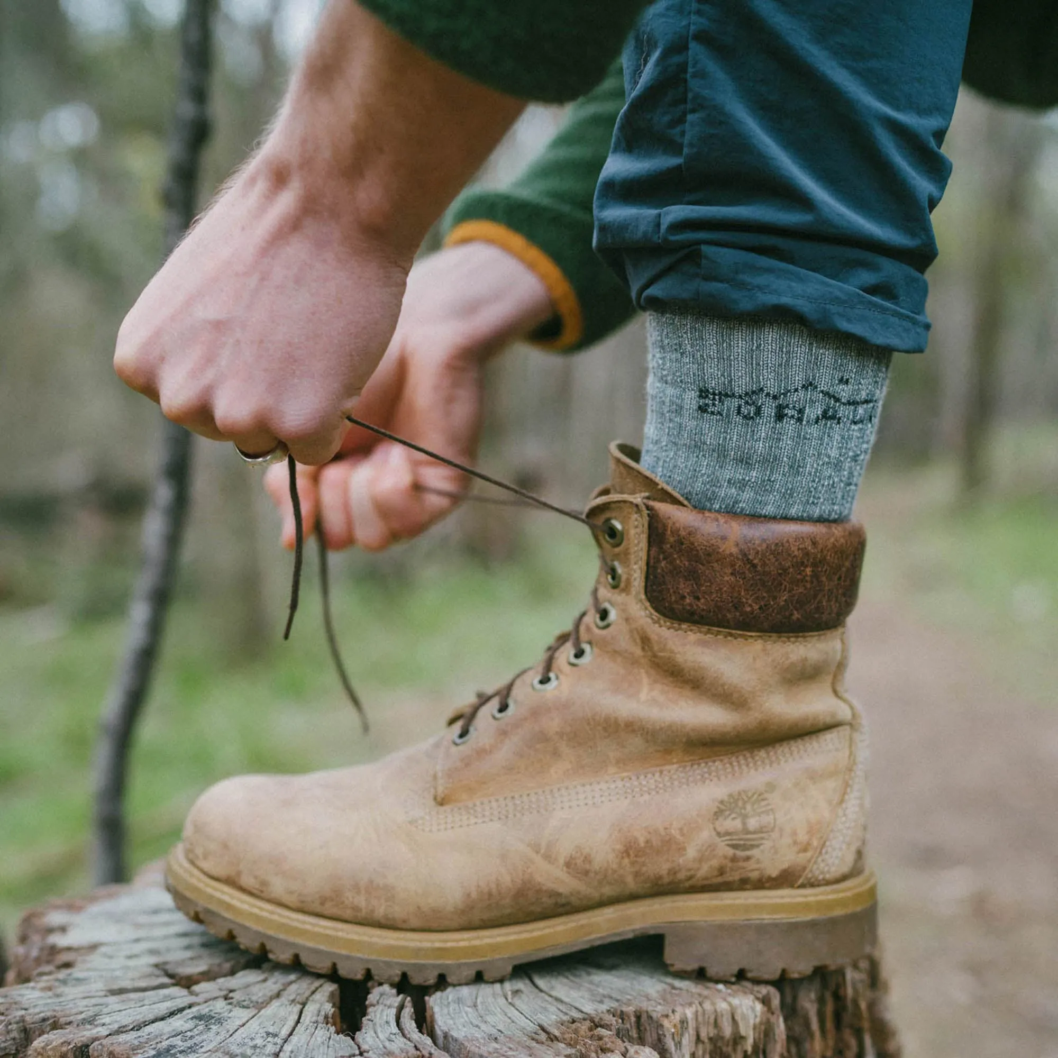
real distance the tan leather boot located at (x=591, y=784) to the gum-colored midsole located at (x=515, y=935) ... 73 millimetres
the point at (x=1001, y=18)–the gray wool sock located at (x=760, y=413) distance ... 249 millimetres
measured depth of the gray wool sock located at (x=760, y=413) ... 615 millimetres
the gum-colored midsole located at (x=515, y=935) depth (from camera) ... 654 millimetres
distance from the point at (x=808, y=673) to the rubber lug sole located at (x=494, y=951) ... 183 millimetres
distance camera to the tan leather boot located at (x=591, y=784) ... 662 millimetres
